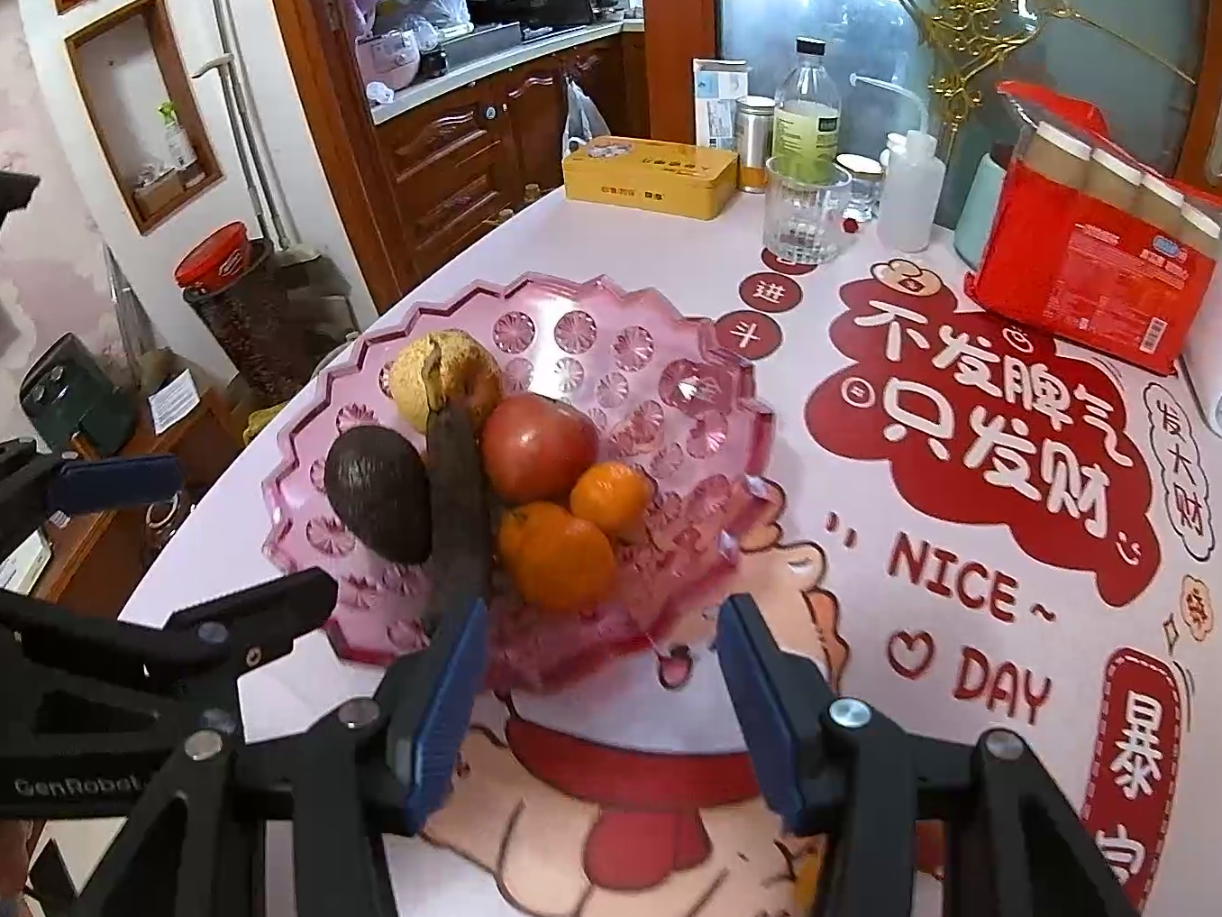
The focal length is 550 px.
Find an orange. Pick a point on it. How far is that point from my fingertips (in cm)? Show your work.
Where the fingertips would meet: pixel (607, 614), depth ~ 12.9 cm
Orange: pixel (612, 494), depth ~ 27.8 cm
Forward = object depth - fingertip depth = 27.8 - 12.9 = 14.9 cm
Right of the fingertips ~ 0.4 cm
Down from the fingertips ~ -2.0 cm
Total distance = sqrt(forward**2 + right**2 + down**2) = sqrt(14.9**2 + 0.4**2 + (-2.0)**2) = 15.0 cm
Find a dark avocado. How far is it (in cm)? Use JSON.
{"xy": [377, 481], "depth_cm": 26.4}
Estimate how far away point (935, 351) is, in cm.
39.5
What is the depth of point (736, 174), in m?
0.561
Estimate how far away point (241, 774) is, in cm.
6.5
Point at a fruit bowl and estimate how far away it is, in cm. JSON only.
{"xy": [672, 405], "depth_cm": 32.6}
